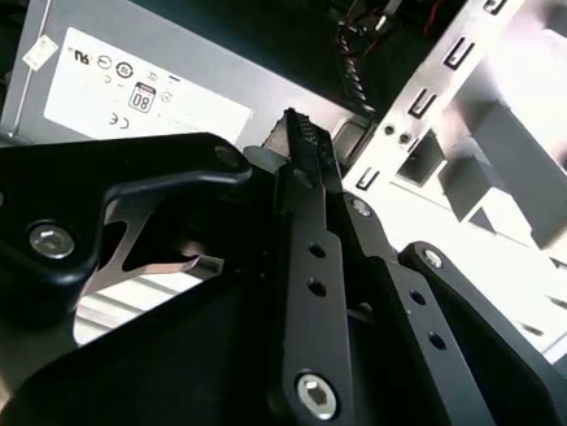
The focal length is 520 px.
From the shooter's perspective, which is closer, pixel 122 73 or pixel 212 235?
pixel 212 235

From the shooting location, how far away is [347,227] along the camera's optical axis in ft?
0.39

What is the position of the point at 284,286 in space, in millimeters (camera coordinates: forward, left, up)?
(83, 0, -12)

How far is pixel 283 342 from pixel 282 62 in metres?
0.16

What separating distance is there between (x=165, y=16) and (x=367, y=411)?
160mm

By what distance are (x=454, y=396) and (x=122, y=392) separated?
46 millimetres

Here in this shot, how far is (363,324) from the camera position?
0.10m

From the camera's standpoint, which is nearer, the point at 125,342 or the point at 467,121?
the point at 125,342

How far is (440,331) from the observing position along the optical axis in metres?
0.09

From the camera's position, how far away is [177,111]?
0.679 feet

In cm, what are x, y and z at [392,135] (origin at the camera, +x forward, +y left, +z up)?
(19.9, -4.2, 3.0)

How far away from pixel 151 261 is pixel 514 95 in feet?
1.08

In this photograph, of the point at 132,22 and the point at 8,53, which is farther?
the point at 8,53

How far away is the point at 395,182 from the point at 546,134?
115mm

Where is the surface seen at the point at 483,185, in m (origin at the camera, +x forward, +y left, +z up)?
(0.372, -0.142, 0.020)

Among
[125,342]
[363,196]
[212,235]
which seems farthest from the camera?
[363,196]

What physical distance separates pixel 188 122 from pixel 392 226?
10.59 inches

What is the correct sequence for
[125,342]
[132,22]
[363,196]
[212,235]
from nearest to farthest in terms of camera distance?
1. [125,342]
2. [212,235]
3. [132,22]
4. [363,196]

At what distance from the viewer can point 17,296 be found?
0.07 metres

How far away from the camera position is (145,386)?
2.58 inches

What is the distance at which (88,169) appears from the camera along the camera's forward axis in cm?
9.0

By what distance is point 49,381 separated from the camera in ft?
0.20

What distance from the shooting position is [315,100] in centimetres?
20.4
